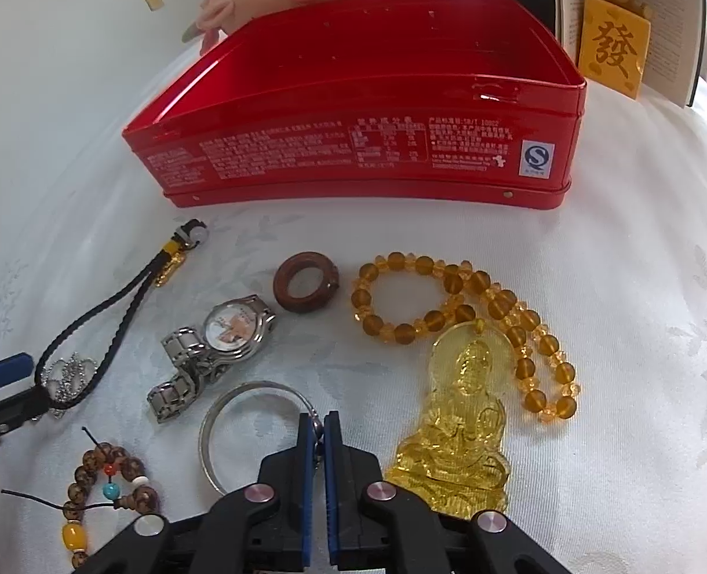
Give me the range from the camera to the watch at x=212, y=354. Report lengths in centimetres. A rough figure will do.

14 centimeters

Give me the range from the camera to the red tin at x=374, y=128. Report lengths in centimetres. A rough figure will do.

15 centimeters

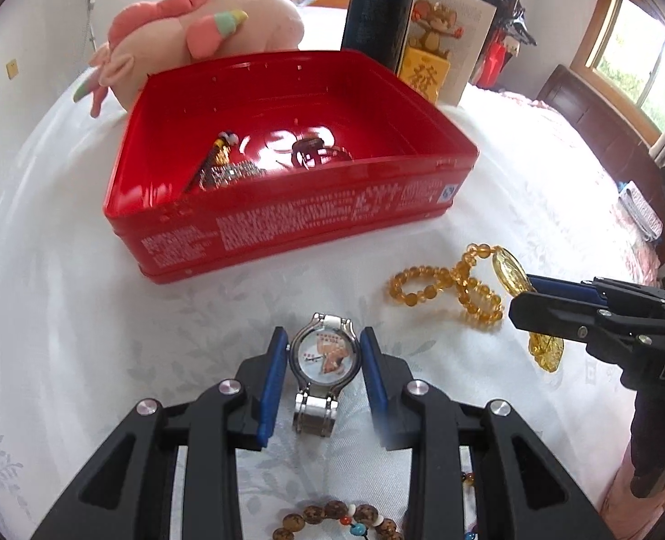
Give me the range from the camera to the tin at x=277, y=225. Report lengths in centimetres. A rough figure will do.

16 centimeters

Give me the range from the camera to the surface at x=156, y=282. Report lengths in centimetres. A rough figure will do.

16 centimeters

